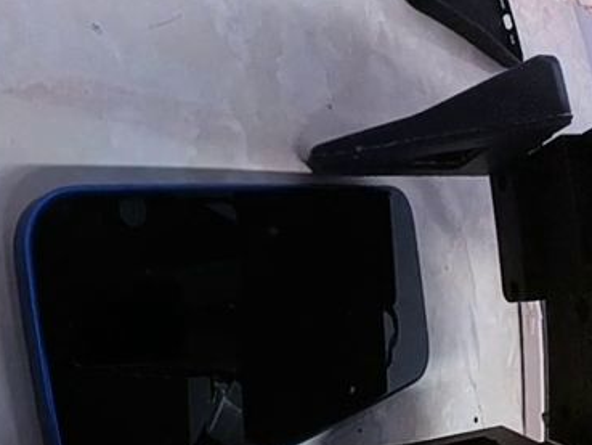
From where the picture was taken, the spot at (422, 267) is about 8.9 in away.
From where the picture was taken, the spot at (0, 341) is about 4.0 in away.
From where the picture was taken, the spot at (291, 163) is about 6.9 in away.
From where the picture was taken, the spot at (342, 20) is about 8.4 in away.
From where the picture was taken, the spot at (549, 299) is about 7.1 in away.
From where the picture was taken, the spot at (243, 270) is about 5.6 in away.
